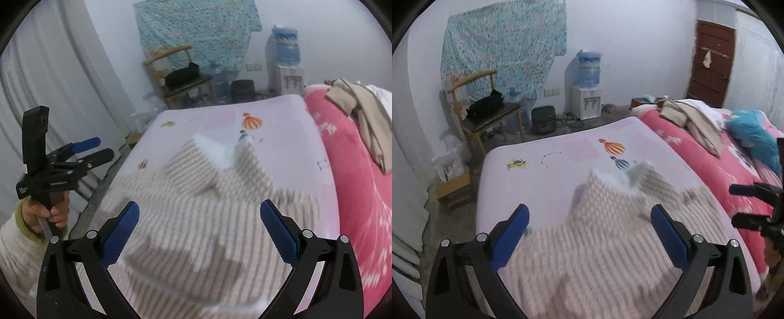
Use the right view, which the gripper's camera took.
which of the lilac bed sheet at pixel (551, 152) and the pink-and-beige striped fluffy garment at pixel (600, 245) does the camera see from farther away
lilac bed sheet
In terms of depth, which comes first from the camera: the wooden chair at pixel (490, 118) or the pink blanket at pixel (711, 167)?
pink blanket
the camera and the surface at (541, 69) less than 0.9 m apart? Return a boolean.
false
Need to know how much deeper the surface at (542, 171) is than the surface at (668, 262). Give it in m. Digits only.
0.190
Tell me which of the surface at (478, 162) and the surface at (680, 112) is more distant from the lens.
surface at (478, 162)
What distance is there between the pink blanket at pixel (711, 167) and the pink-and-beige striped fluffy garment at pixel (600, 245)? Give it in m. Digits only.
0.415
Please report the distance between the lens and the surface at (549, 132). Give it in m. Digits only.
1.341
